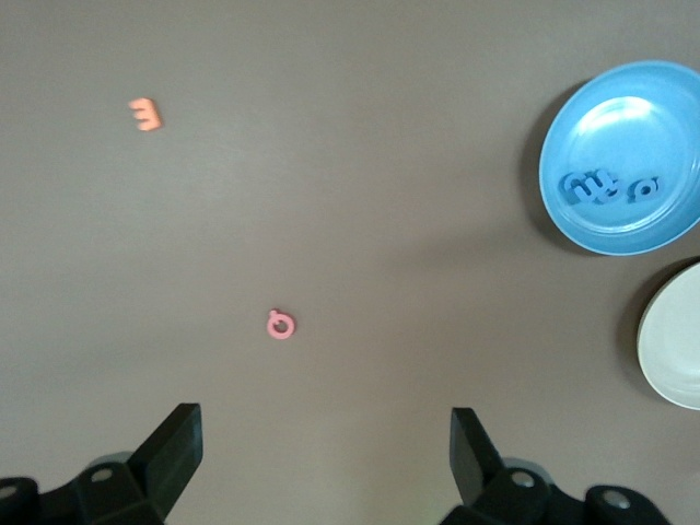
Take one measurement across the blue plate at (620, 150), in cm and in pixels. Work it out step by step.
Actual size ≈ 19.7 cm
Edge pixels: (619, 67), (619, 254)
Size in the image = 254 - 67 = 187 px
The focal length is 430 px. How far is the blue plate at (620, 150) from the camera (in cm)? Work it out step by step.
Depth = focal length · actual size / size in the image = 430 · 19.7 / 187 = 45.3 cm
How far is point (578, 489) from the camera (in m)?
0.579
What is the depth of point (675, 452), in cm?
56.1
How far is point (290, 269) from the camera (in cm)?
51.2
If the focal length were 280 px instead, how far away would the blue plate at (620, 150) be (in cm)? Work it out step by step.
Depth = focal length · actual size / size in the image = 280 · 19.7 / 187 = 29.5 cm
